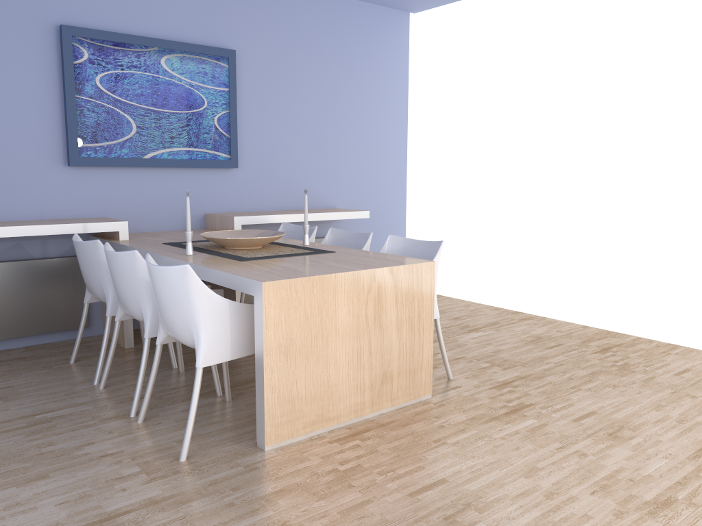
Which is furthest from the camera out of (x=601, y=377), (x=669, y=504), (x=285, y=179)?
(x=285, y=179)

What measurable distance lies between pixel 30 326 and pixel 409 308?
2.60m

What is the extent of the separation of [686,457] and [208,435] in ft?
6.63

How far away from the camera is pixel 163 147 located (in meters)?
4.42

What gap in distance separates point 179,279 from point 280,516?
3.24ft

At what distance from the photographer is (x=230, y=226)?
446cm

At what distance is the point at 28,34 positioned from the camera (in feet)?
12.7

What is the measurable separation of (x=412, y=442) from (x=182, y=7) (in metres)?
3.55

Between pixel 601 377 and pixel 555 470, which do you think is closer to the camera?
pixel 555 470

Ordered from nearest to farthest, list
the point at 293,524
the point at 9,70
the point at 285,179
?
the point at 293,524, the point at 9,70, the point at 285,179

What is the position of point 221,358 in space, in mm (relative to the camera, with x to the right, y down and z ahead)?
(-541, 398, 2531)

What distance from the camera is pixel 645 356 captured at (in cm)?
390

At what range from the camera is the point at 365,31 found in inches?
218

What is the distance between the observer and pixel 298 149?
5.24 meters

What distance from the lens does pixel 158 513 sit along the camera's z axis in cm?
207

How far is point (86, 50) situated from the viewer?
4025mm

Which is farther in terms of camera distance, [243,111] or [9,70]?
[243,111]

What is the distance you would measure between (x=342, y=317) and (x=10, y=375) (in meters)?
2.09

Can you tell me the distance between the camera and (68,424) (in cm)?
280

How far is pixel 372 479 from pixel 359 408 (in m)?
0.56

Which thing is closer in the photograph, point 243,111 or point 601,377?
point 601,377

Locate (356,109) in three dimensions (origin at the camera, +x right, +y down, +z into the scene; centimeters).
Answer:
(5, -141, 558)

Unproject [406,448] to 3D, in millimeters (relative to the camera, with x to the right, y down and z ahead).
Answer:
(233, 787, 2569)
